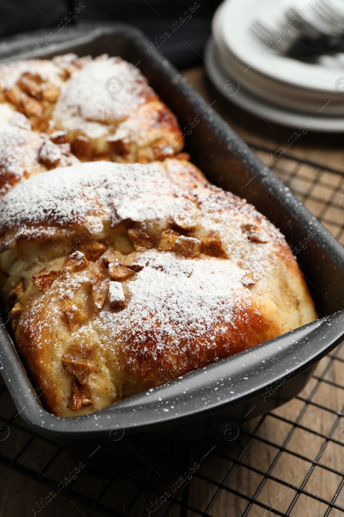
Find the true width of the caramelized apple piece at (54, 153). Measure in mm. Answer in a sentence. -> The caramelized apple piece at (54, 153) is roughly 13 mm across.
distance camera the caramelized apple piece at (54, 153)
Measure in mm. Answer in a sentence. -> The camera is separated from the caramelized apple piece at (54, 153) by 378 mm.
